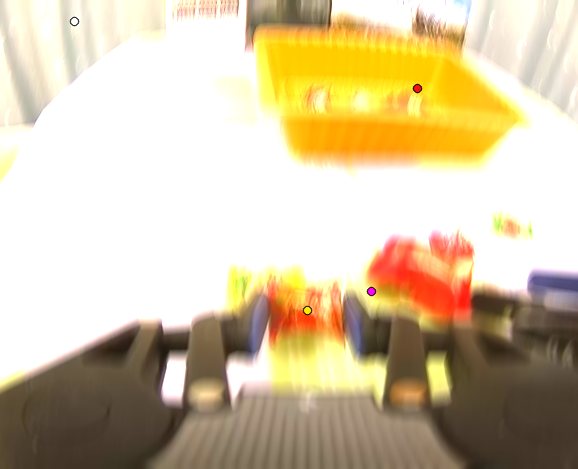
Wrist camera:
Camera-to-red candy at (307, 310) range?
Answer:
14.5 cm.
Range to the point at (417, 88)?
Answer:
42.0 cm.
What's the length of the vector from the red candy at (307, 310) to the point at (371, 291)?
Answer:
7.3 cm.
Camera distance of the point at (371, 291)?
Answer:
20.5 cm.
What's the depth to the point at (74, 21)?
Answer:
58.9 cm.
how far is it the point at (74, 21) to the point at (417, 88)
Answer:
78.4 cm.
